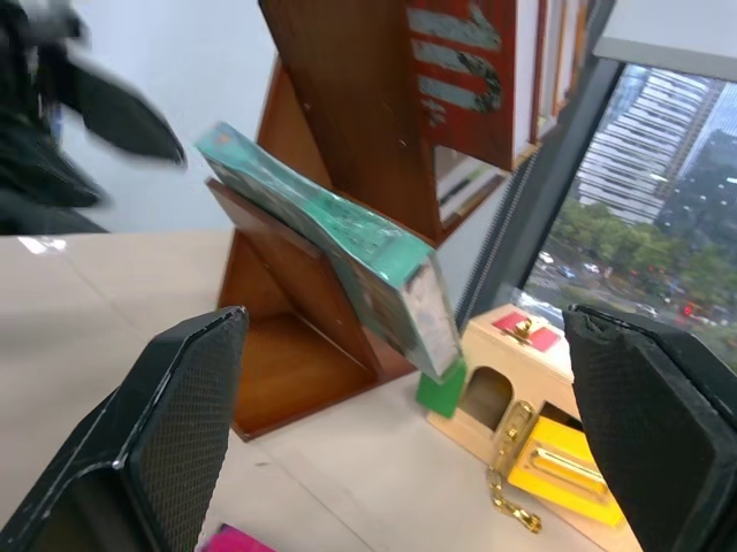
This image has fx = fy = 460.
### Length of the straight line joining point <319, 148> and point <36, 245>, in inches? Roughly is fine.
~15 inches.

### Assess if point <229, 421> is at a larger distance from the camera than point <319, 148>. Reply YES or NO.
NO.

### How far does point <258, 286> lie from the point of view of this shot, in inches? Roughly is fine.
~20 inches.

